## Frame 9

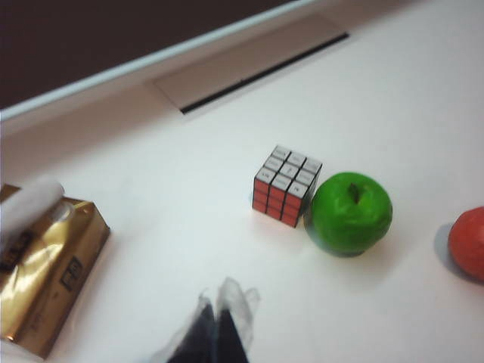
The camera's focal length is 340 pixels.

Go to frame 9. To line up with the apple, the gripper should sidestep right.
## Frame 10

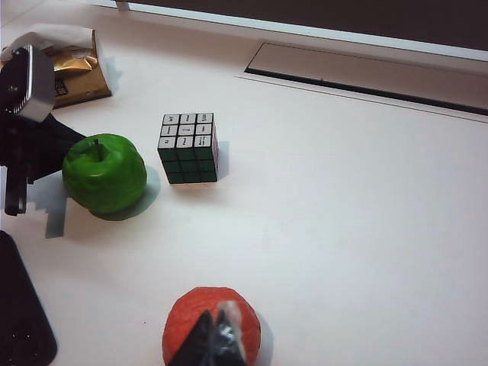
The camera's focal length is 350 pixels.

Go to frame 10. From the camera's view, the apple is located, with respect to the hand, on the left.
